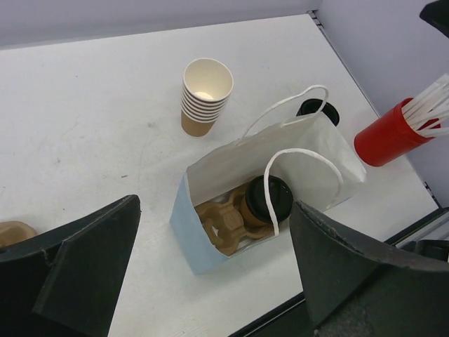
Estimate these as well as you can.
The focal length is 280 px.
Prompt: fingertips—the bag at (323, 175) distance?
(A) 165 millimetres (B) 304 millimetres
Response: B

